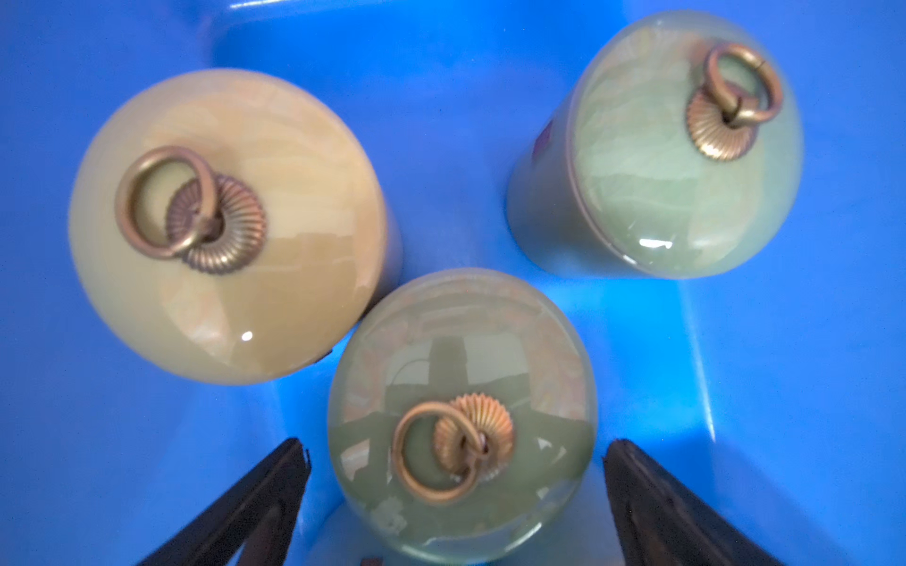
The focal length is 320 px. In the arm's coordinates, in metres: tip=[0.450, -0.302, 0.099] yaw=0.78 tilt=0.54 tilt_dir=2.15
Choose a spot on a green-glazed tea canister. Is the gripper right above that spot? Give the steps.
Green-glazed tea canister: pixel (460, 416)
Where the gripper would land: (455, 457)
Offset right in the picture: about 0.000 m
Offset up in the picture: about 0.016 m
Picture right, in the arm's axes = (cos(yaw), sin(yaw)) = (cos(0.78), sin(0.78)) = (0.711, 0.703)
Picture up, in the arm's axes = (-sin(yaw), cos(yaw)) = (-0.703, 0.711)
Move = offset right * picture right + offset up * picture up = 0.000 * (0.711, 0.703) + 0.016 * (-0.703, 0.711) = (-0.011, 0.011) m
Goal = tip + move = (0.450, -0.302) + (-0.011, 0.011) = (0.439, -0.291) m
Length of the move = sqrt((-0.011)^2 + 0.011^2) = 0.016 m
Lined up (within 0.02 m)? 0.016 < 0.02, so yes
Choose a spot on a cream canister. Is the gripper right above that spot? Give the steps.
Cream canister: pixel (224, 225)
Where the gripper would land: (455, 457)
Offset right in the picture: about -0.057 m
Offset up in the picture: about 0.061 m
Picture right, in the arm's axes = (cos(yaw), sin(yaw)) = (cos(0.78), sin(0.78)) = (0.711, 0.703)
Picture up, in the arm's axes = (-sin(yaw), cos(yaw)) = (-0.703, 0.711)
Move = offset right * picture right + offset up * picture up = -0.057 * (0.711, 0.703) + 0.061 * (-0.703, 0.711) = (-0.083, 0.003) m
Goal = tip + move = (0.450, -0.302) + (-0.083, 0.003) = (0.367, -0.299) m
Length of the move = sqrt((-0.083)^2 + 0.003^2) = 0.083 m
Lined up (within 0.02 m)? 0.083 >= 0.02, so no
